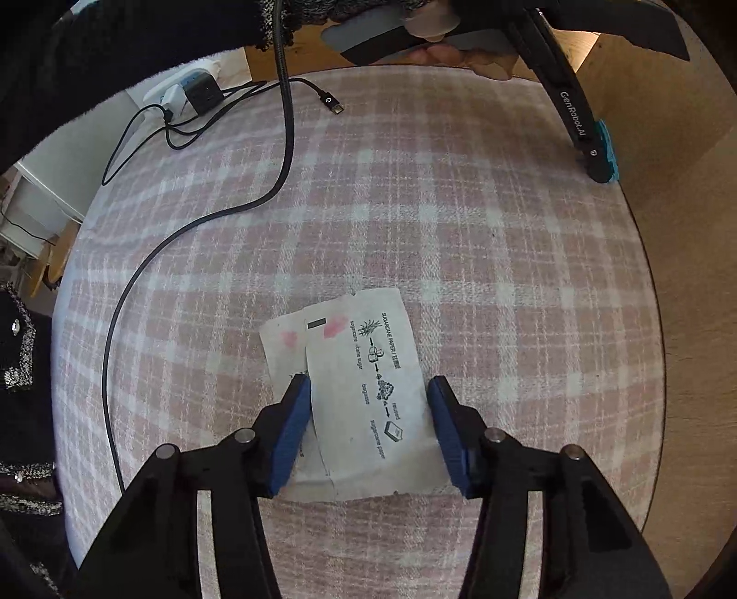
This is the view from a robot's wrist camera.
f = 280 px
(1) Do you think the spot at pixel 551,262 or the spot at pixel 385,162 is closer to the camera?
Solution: The spot at pixel 551,262.
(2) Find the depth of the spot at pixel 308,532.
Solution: 0.096 metres.
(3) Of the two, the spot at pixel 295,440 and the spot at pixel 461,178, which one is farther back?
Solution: The spot at pixel 461,178.
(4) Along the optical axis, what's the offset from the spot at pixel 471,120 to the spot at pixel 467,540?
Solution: -0.067 metres.
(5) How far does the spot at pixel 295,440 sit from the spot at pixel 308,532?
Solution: 0.055 metres.
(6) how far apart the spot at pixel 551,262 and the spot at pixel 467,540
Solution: 0.136 metres.
